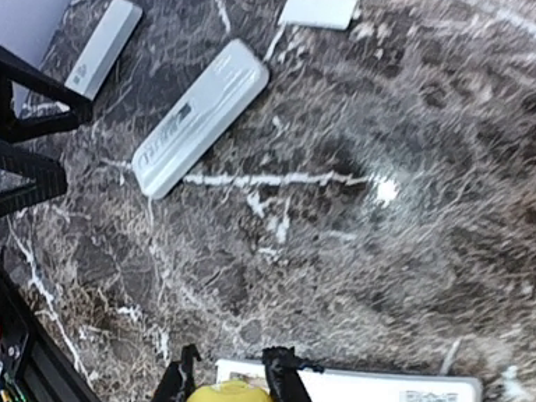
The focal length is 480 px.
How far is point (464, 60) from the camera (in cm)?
24.0
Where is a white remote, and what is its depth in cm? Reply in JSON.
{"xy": [229, 85], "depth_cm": 32.9}
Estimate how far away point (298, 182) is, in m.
0.290
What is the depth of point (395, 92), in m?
0.263
